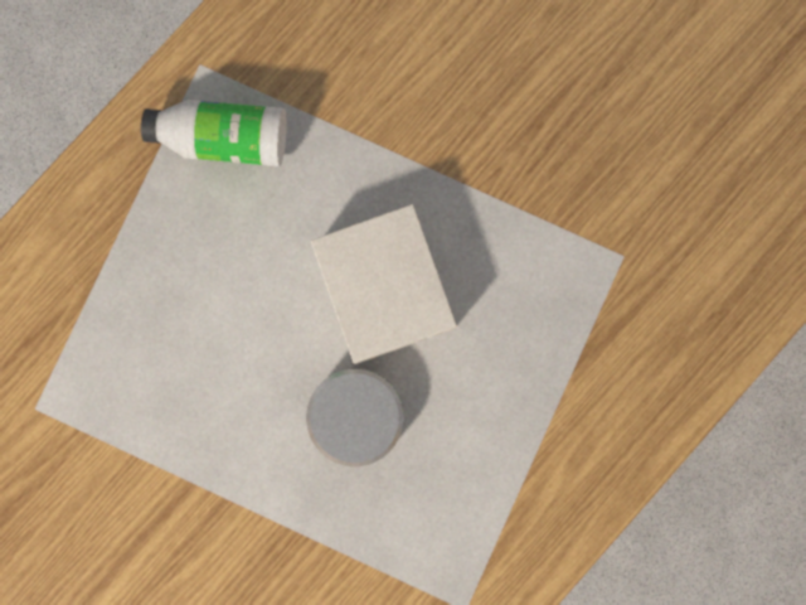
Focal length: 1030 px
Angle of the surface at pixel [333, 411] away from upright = 90°
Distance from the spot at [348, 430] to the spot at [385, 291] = 12cm
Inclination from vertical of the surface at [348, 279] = 90°
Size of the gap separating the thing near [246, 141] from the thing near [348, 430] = 19cm
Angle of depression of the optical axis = 86°
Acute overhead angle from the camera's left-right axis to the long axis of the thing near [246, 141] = 5°
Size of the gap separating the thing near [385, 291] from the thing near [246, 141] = 8cm
